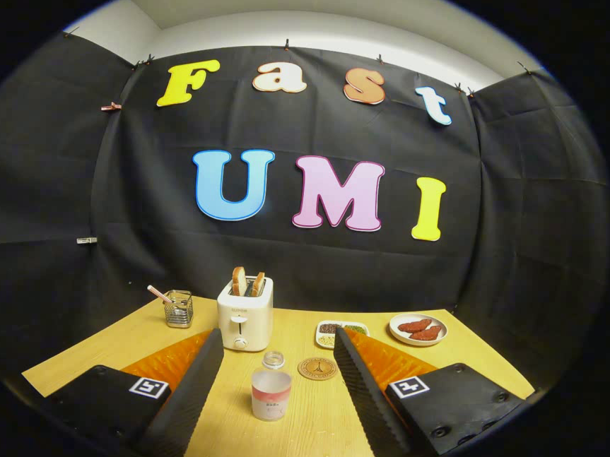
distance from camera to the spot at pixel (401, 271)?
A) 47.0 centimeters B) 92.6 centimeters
B
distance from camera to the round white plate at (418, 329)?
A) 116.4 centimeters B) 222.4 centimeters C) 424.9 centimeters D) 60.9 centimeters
D
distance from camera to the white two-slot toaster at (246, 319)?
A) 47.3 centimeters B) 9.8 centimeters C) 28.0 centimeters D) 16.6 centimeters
A
